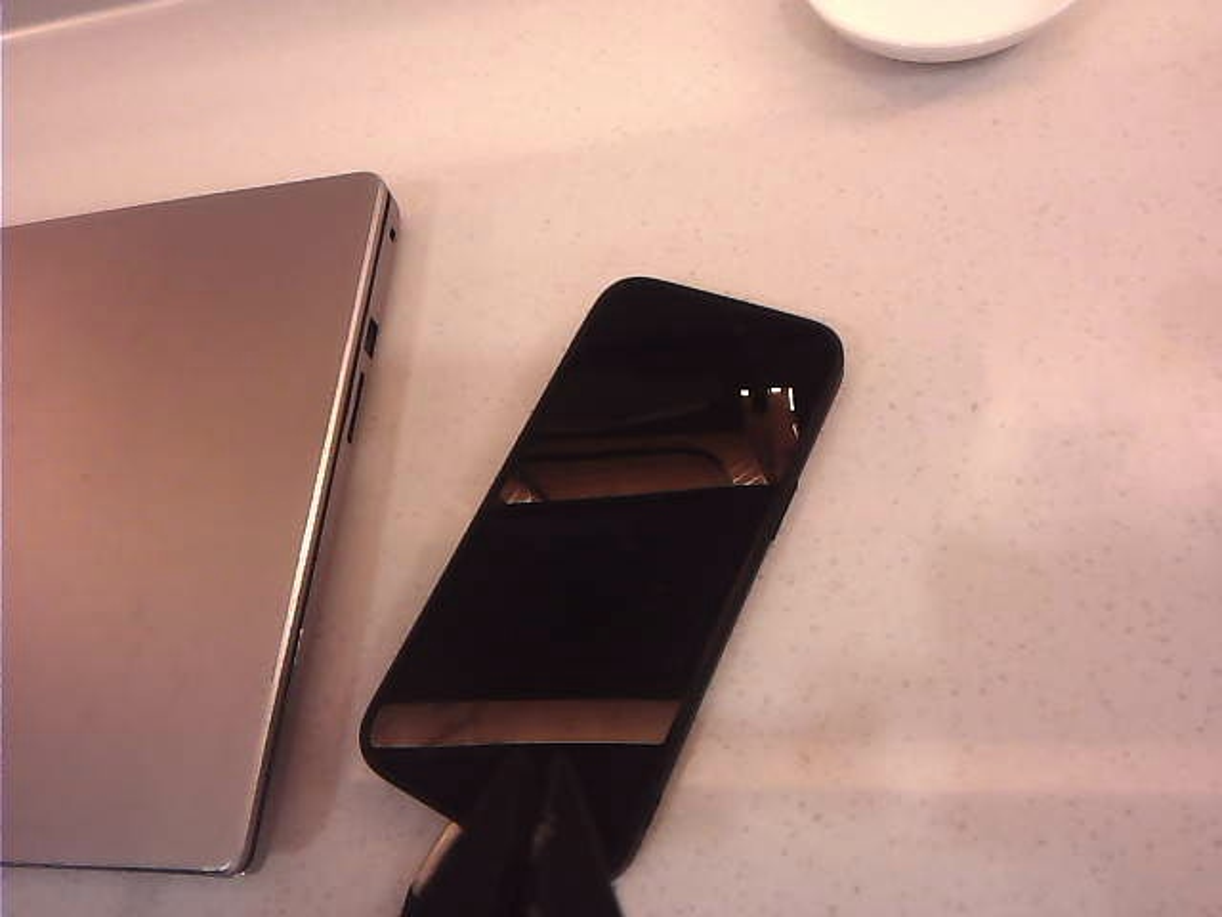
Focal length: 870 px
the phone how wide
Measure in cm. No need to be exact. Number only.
8
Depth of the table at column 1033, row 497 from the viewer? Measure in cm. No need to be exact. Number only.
23
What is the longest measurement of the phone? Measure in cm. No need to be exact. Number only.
14
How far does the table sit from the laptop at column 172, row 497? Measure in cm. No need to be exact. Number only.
25
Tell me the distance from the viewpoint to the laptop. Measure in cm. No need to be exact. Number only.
27
